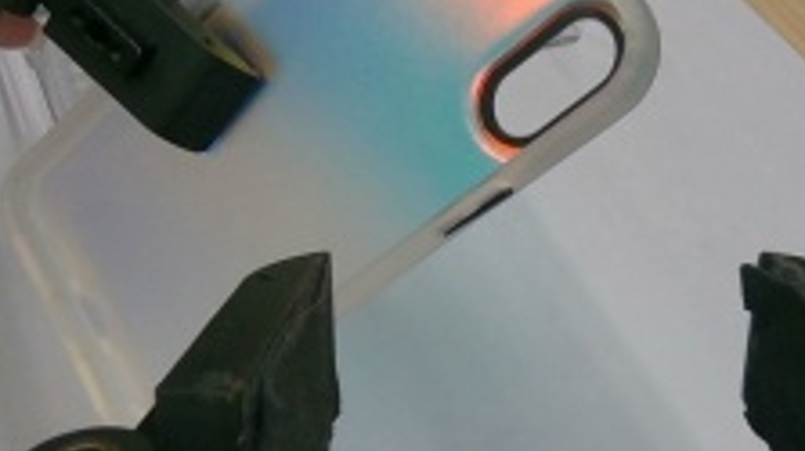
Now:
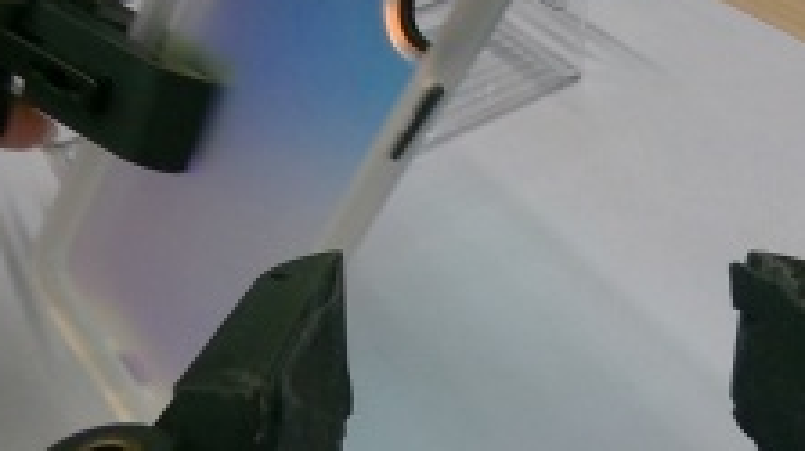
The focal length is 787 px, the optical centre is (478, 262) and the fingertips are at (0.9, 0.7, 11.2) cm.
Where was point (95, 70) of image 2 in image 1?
[140, 34]
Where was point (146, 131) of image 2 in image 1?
[178, 108]
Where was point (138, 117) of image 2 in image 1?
[175, 94]
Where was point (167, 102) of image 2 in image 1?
[208, 86]
